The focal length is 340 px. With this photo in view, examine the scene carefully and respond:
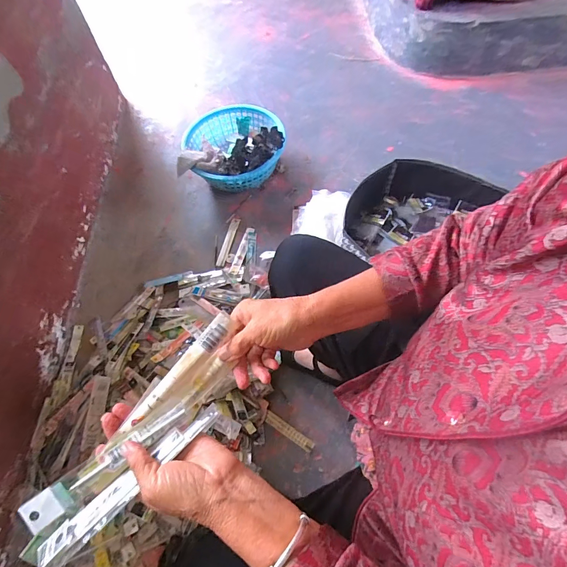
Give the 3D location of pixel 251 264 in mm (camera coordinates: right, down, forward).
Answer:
(-95, -50, 999)

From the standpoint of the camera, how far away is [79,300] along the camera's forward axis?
1.006 metres

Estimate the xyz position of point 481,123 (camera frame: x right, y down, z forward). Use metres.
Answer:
(0.714, -0.569, 1.294)

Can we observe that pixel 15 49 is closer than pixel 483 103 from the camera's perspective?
Yes

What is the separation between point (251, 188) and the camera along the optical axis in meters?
1.132

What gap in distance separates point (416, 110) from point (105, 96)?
45.45 inches

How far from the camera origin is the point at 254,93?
4.779ft

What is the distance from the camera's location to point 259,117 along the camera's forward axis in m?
1.218

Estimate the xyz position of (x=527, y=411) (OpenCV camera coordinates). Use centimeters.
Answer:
(12.2, 6.5, 16.6)

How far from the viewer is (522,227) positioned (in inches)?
9.85

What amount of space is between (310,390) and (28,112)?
3.339 feet

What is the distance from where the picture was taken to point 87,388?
0.843 m

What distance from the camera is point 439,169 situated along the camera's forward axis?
927 millimetres

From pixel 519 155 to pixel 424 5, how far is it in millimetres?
650

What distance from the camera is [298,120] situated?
4.294 ft

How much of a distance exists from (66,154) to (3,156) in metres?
0.241

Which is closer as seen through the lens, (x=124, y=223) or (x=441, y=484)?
(x=441, y=484)

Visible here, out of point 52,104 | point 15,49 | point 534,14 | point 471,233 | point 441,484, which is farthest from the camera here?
point 534,14

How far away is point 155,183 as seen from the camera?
4.108 feet

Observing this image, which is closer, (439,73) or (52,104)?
(52,104)

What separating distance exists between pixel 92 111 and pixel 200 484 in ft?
4.376

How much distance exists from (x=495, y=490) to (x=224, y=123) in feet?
4.248

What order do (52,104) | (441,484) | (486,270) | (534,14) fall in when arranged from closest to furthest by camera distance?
(441,484)
(486,270)
(52,104)
(534,14)
